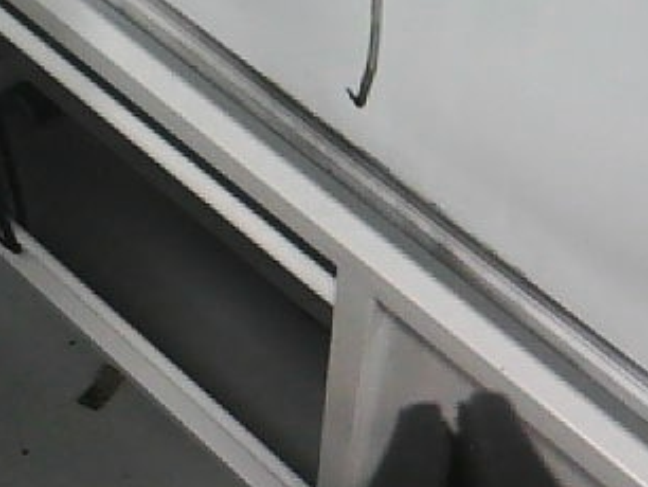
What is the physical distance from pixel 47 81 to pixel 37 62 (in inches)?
0.42

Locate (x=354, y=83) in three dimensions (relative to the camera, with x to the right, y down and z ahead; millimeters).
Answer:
(9, -50, 322)

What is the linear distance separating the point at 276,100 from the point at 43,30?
19.8 centimetres

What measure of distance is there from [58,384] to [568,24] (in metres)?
1.082

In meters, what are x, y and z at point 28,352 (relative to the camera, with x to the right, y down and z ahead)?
(-0.334, 0.124, 1.260)

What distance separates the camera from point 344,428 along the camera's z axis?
1.723ft

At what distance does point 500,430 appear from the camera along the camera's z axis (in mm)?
102

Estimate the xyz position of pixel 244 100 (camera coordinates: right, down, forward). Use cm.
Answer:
(-2.8, -5.1, 37.4)

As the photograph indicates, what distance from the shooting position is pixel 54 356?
4.131 ft

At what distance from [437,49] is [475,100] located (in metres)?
0.017

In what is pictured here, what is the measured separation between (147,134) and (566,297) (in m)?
0.241

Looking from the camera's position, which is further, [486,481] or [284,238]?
[284,238]

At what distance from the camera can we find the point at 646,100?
23.4 cm

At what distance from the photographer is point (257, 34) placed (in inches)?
13.67

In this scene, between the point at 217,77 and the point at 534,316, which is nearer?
the point at 534,316

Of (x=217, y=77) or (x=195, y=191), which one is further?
(x=195, y=191)

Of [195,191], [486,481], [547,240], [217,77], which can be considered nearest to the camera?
[486,481]

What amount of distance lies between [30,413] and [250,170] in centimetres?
89.0

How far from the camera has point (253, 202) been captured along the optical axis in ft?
1.474

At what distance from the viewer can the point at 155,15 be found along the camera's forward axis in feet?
1.274

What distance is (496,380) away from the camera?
0.366 m

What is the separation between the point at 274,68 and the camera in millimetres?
353

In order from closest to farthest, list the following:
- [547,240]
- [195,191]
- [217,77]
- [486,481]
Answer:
[486,481] → [547,240] → [217,77] → [195,191]
